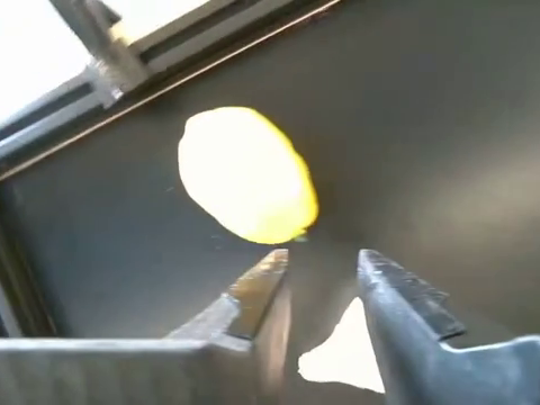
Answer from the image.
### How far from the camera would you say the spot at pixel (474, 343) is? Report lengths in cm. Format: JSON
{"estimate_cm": 5.4}

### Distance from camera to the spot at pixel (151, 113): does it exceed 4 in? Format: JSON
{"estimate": true}

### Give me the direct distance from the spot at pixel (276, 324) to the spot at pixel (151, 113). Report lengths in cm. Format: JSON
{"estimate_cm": 16.7}

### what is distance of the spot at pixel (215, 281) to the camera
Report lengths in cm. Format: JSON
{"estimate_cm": 20.4}

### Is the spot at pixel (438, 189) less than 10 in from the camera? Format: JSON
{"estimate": true}

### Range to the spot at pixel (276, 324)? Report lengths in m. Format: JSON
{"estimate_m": 0.076}

